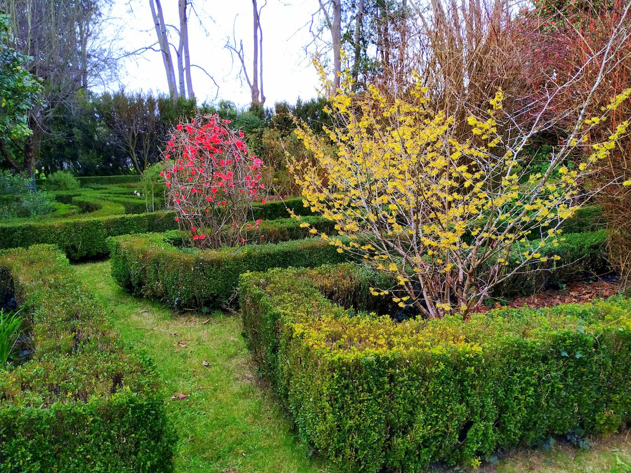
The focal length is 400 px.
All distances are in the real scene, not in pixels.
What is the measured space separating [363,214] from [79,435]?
115 inches

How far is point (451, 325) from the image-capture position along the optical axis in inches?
108

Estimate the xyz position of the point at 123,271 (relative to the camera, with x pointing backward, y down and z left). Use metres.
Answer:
(-5.52, 0.49, 2.67)

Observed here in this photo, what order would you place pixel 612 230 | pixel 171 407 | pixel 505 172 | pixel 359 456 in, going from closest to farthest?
pixel 359 456
pixel 171 407
pixel 612 230
pixel 505 172

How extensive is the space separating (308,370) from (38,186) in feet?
50.7

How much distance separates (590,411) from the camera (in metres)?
2.64

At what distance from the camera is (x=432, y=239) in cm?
365

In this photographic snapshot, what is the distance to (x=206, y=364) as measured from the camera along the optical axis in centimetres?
377

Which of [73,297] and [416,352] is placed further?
[73,297]

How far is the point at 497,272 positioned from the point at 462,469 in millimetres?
1684

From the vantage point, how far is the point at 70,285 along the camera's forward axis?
3.57 m

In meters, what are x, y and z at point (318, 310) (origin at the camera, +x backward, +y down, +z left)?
(-3.02, 0.56, -0.03)

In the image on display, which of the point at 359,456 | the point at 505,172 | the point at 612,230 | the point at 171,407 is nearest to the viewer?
the point at 359,456

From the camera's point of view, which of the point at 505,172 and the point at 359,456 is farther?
the point at 505,172

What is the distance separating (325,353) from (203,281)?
281cm

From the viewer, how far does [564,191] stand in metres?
3.28

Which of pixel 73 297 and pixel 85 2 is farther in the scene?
pixel 85 2

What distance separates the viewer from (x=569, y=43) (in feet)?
15.1

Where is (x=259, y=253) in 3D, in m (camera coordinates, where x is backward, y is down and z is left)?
(-4.97, 0.21, 0.70)

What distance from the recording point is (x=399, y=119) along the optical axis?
3551 mm

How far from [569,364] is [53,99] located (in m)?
16.9

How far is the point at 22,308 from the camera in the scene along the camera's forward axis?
332 cm

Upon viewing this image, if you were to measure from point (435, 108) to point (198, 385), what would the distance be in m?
5.02
